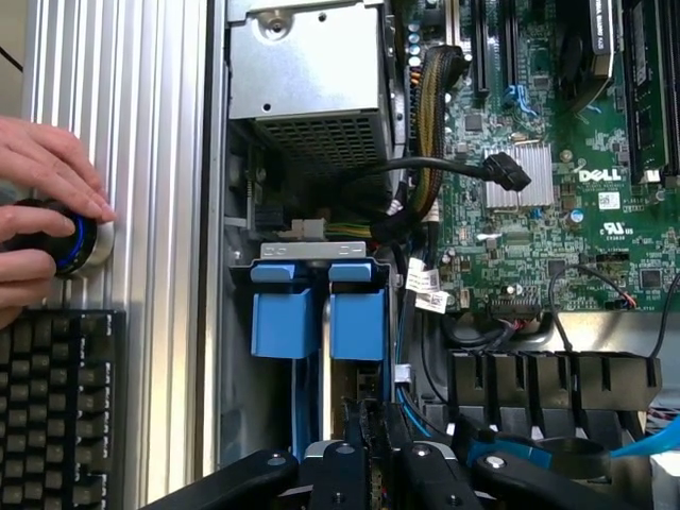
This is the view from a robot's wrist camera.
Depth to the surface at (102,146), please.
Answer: roughly 379 mm
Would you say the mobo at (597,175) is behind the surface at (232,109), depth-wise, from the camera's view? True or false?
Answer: true
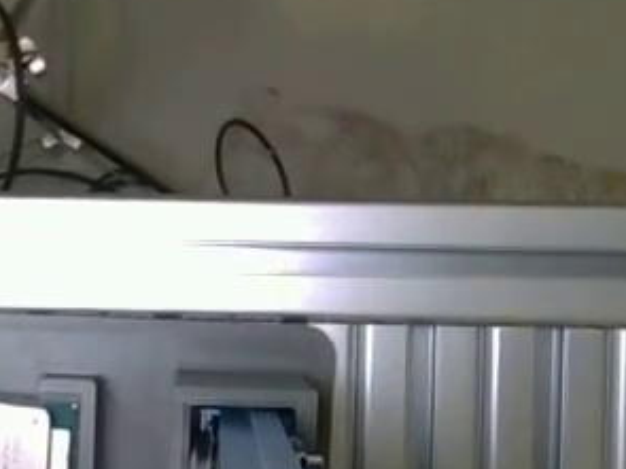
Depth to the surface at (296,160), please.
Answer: roughly 1122 mm
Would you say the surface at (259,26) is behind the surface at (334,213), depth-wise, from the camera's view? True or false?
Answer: true
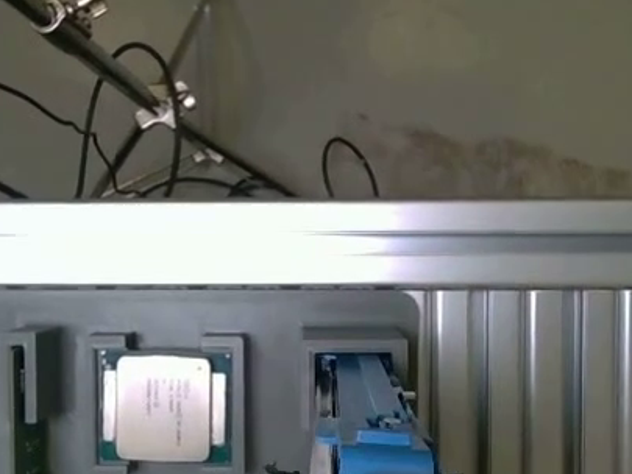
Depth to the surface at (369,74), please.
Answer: roughly 1121 mm
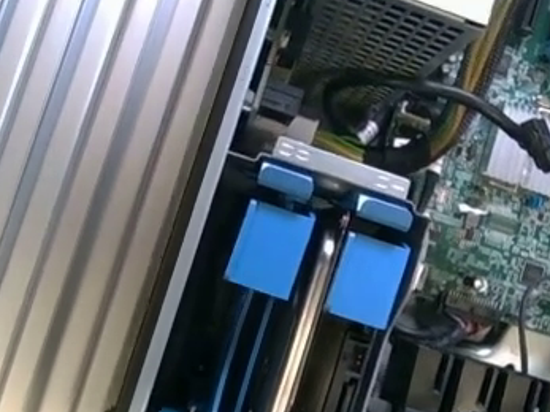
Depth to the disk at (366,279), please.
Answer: roughly 194 mm
